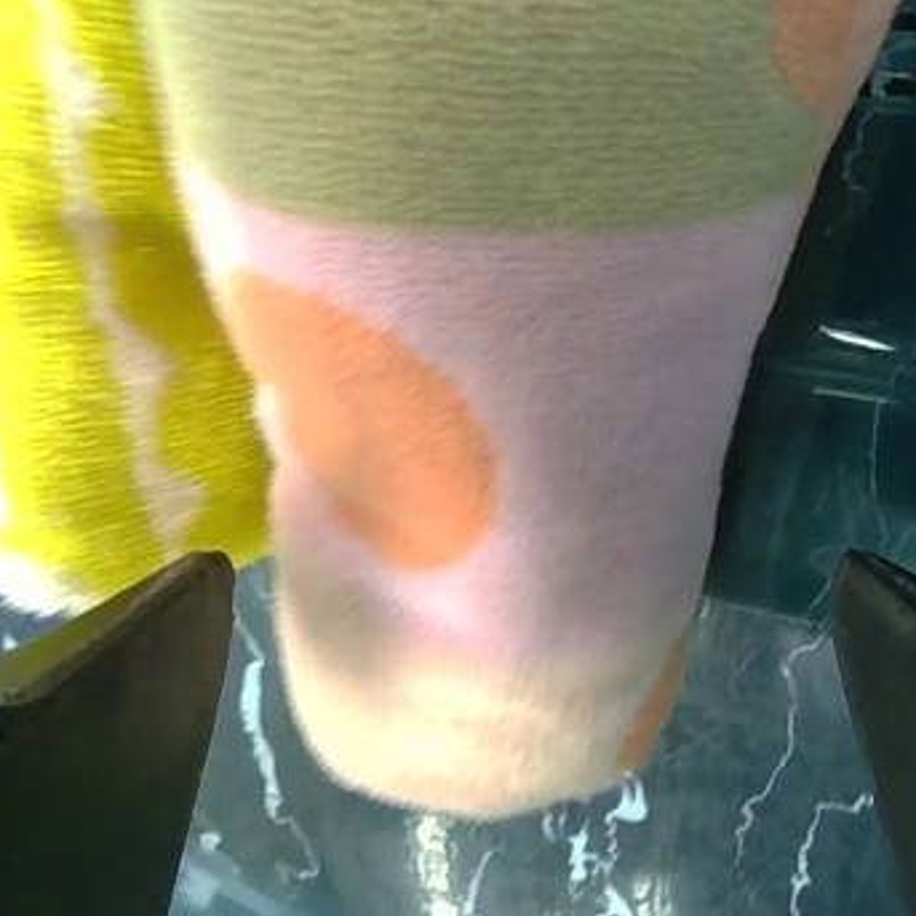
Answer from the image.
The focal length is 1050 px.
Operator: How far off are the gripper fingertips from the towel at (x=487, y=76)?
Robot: 8 centimetres
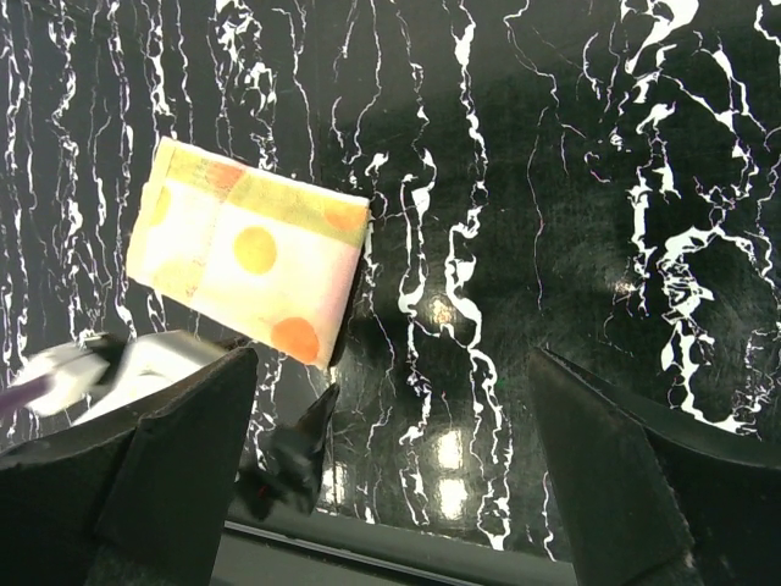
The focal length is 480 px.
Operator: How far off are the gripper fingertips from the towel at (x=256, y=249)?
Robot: 29 centimetres
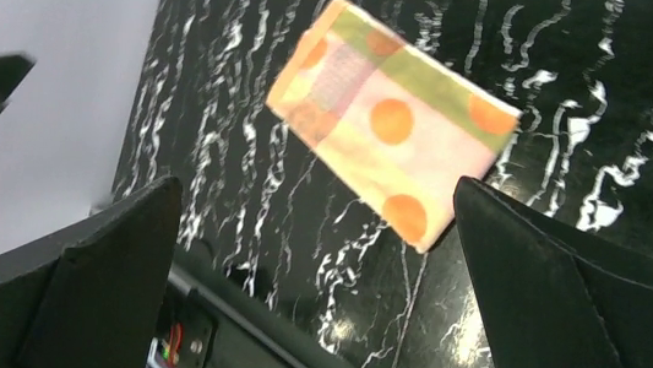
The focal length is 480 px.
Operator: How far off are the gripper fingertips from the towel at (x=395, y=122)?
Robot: 29 centimetres
